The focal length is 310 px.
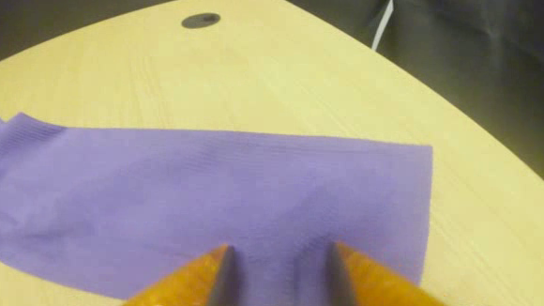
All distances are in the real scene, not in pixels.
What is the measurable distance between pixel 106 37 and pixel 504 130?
65.9 cm

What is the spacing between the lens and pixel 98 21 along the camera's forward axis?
408 mm

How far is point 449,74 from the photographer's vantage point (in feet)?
1.531

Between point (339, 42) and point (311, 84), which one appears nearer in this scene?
point (311, 84)

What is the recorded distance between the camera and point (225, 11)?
37.2 cm

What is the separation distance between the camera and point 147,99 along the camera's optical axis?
233mm

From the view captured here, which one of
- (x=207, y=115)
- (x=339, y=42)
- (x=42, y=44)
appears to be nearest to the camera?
(x=207, y=115)

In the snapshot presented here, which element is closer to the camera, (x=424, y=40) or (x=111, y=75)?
(x=111, y=75)

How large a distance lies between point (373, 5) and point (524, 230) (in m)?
0.600

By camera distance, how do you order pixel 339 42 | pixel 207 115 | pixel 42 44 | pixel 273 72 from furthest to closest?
1. pixel 42 44
2. pixel 339 42
3. pixel 273 72
4. pixel 207 115

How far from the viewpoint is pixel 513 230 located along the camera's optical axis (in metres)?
0.131

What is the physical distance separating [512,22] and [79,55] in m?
0.632

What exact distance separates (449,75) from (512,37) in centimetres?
15.5

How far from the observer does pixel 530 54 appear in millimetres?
316

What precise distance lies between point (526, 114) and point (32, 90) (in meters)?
0.706

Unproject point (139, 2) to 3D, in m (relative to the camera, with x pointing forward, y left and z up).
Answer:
(0.420, 0.231, 0.287)

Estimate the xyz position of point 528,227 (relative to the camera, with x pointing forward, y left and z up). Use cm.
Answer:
(13.0, -15.6, -5.7)

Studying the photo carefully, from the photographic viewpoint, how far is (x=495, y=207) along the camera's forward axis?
145 mm

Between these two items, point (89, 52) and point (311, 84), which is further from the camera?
point (89, 52)

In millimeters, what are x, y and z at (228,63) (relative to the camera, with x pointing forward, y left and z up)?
(268, 41, 94)

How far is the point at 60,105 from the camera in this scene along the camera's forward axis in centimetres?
23.3

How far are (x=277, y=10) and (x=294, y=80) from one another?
0.626 ft

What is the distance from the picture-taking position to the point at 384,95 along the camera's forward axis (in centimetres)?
22.5
